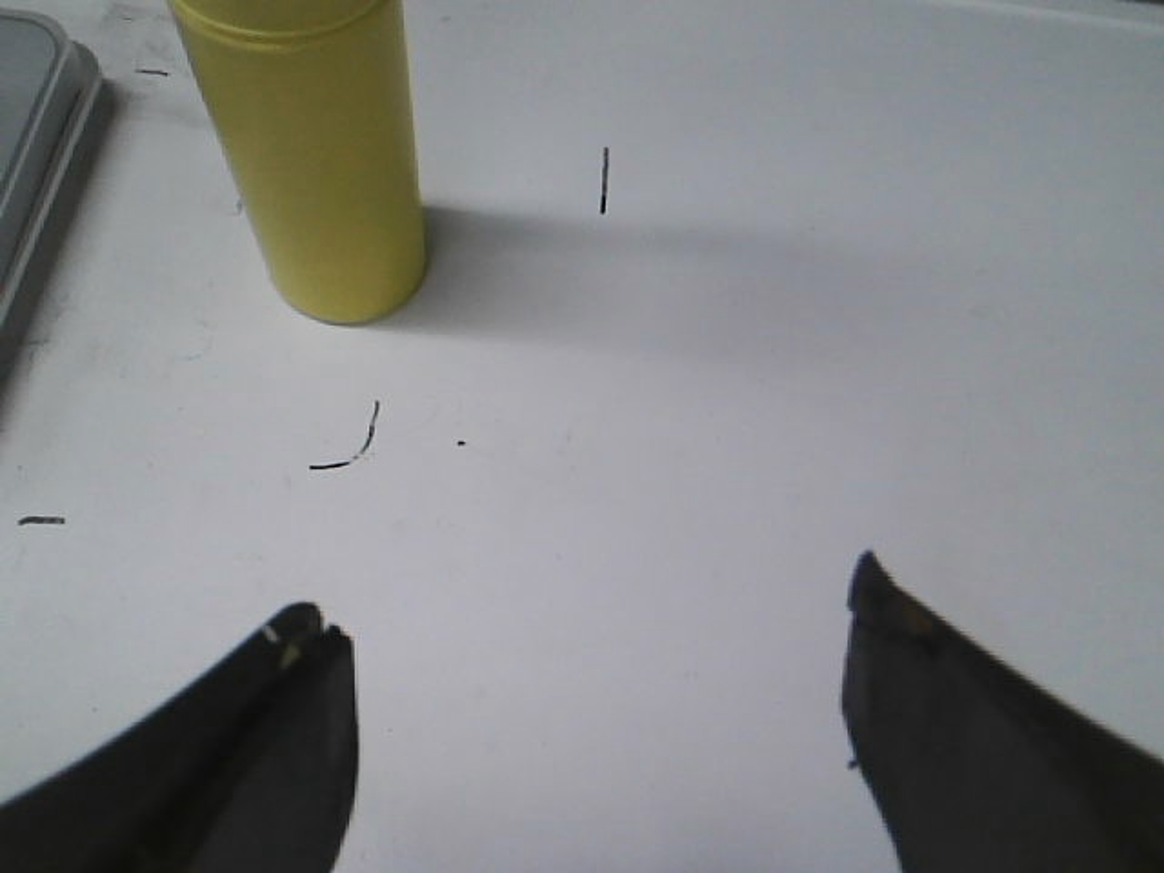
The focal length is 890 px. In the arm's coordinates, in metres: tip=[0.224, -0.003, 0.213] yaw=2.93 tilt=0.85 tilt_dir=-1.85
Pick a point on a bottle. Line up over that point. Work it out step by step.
Bottle: at (324, 155)
Going straight down, the gripper lands at: (552, 800)
Gap right in the image ≈ -0.075 m
Gap up in the image ≈ 0.176 m
Image right, in the arm's axes = (cos(yaw), sin(yaw)) = (cos(2.93), sin(2.93)) = (-0.978, 0.210)
Image up, in the arm's axes = (-sin(yaw), cos(yaw)) = (-0.210, -0.978)
Move = gap right · image right + gap up · image up = -0.075 · (-0.978, 0.210) + 0.176 · (-0.210, -0.978) = (0.036, -0.188) m
Target = tip + move = (0.224, -0.003) + (0.036, -0.188) = (0.260, -0.191) m
Length of the move = √(0.036² + (-0.188)²) = 0.191 m
Lined up to begin with (within 0.02 m)? 0.191 ≥ 0.02, so no
